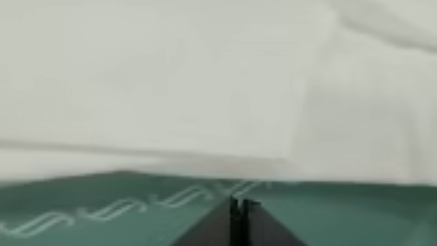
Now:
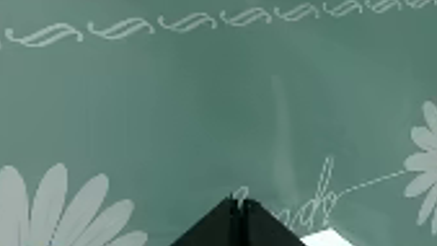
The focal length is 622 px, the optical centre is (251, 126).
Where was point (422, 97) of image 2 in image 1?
out of view
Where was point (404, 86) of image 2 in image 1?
out of view
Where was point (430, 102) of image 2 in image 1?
out of view
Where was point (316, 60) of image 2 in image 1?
[370, 210]
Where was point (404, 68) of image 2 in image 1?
out of view
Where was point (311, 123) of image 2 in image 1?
out of view
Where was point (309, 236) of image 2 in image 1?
out of view
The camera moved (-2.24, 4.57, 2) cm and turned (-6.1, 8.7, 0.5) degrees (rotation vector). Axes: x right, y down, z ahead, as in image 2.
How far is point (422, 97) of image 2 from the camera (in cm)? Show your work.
Same point in image 1: out of view, so can't triangulate
Depth by eye ≈ 40.7 cm
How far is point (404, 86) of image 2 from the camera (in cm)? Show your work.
Same point in image 1: out of view, so can't triangulate
Depth by eye ≈ 39.4 cm
